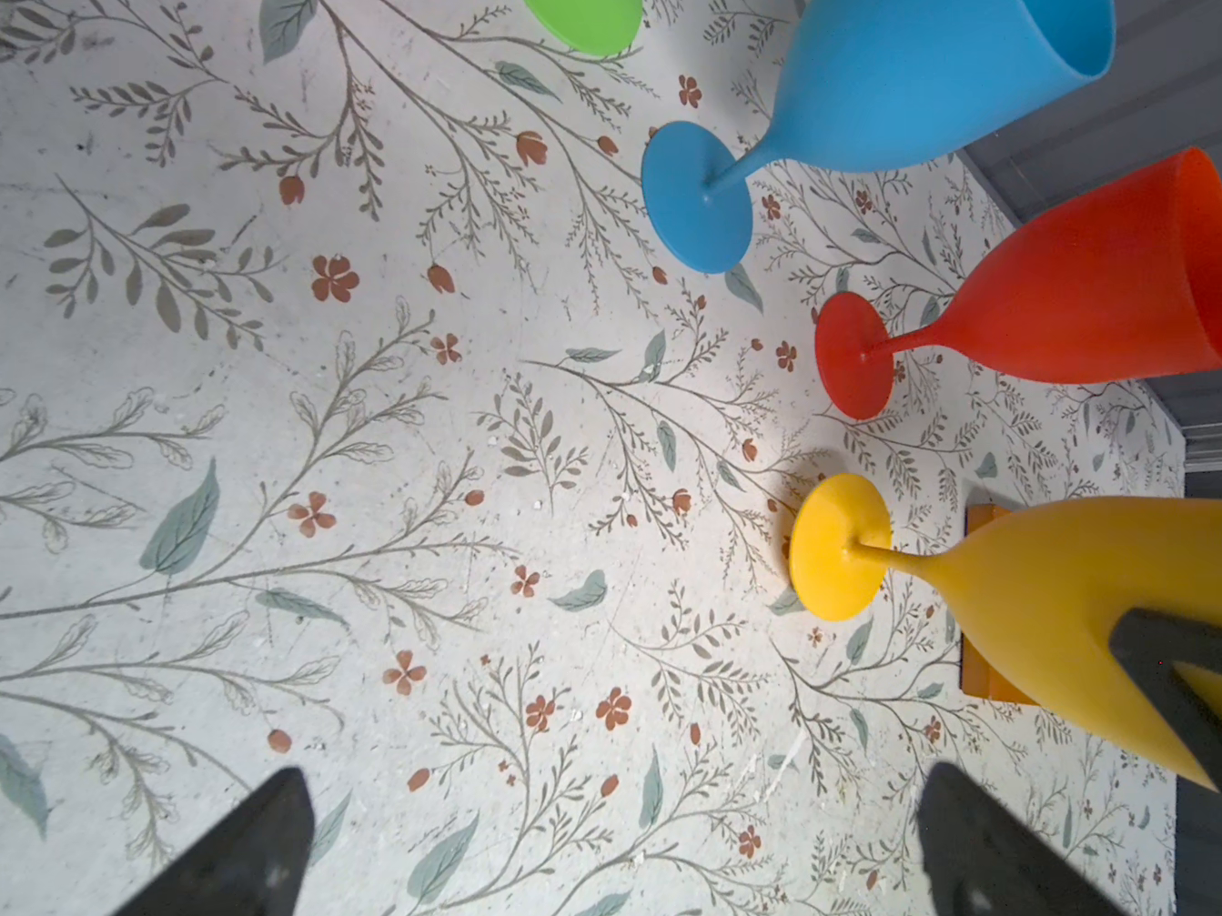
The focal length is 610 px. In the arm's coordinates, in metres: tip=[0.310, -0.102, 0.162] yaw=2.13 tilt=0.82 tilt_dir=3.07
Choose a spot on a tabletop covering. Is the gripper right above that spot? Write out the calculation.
Tabletop covering: pixel (270, 441)
Going straight down, the gripper lands at: (383, 665)
Gap right in the image ≈ -0.041 m
Gap up in the image ≈ 0.072 m
Image right, in the arm's axes = (cos(yaw), sin(yaw)) = (cos(2.13), sin(2.13)) = (-0.531, 0.848)
Image up, in the arm's axes = (-sin(yaw), cos(yaw)) = (-0.848, -0.531)
Move = gap right × image right + gap up × image up = -0.041 × (-0.531, 0.848) + 0.072 × (-0.848, -0.531) = (-0.039, -0.073) m
New position = tip + move = (0.310, -0.102) + (-0.039, -0.073) = (0.271, -0.175) m
Distance to move = √((-0.039)² + (-0.073)²) = 0.083 m
Lined up (within 0.02 m)? 0.083 ≥ 0.02, so no
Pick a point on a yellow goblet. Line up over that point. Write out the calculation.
Yellow goblet: pixel (1041, 581)
Going straight down, the gripper lands at: (383, 665)
Gap right in the image ≈ 0.188 m
Gap up in the image ≈ 0.027 m
Image right, in the arm's axes = (cos(yaw), sin(yaw)) = (cos(2.13), sin(2.13)) = (-0.531, 0.848)
Image up, in the arm's axes = (-sin(yaw), cos(yaw)) = (-0.848, -0.531)
Move = gap right × image right + gap up × image up = 0.188 × (-0.531, 0.848) + 0.027 × (-0.848, -0.531) = (-0.123, 0.145) m
New position = tip + move = (0.310, -0.102) + (-0.123, 0.145) = (0.187, 0.043) m
Distance to move = √((-0.123)² + 0.145²) = 0.190 m
Lined up before the move (within 0.02 m)? 0.190 ≥ 0.02, so no
